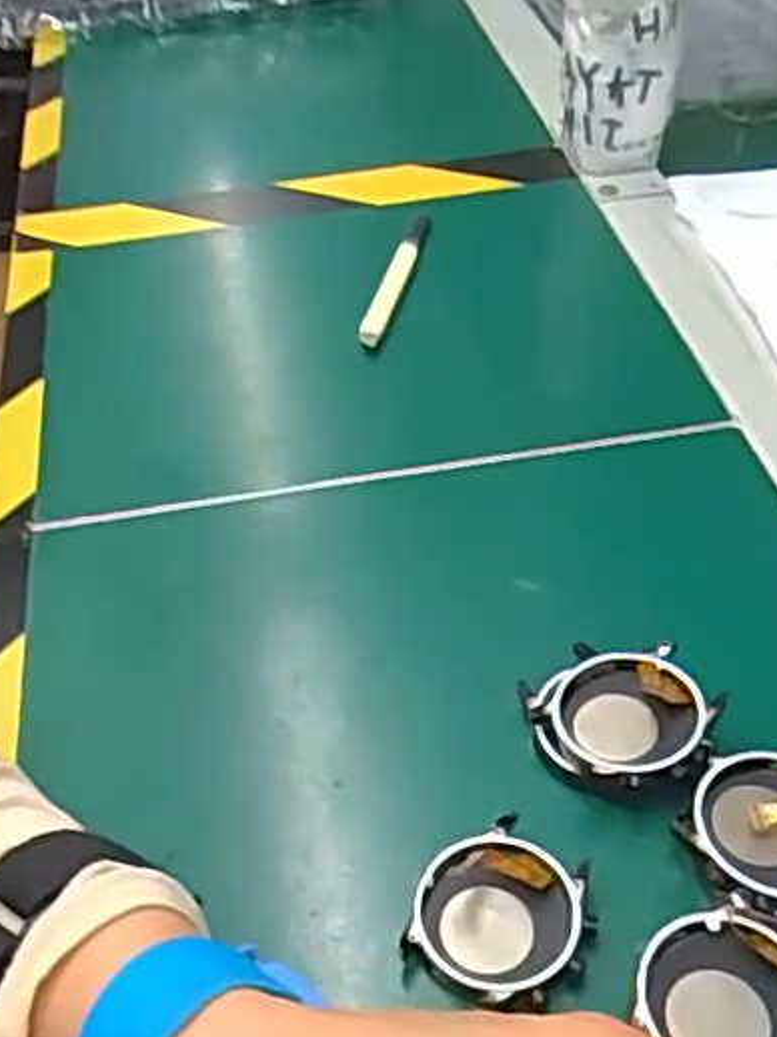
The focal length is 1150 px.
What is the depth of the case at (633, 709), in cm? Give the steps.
Edges: (521, 704), (723, 704)
Real size ≈ 6.1 cm
Apparent size = 723 - 521 = 202 px
Distance = focal length · real size / apparent size = 1150 · 6.1 / 202 = 34.7 cm
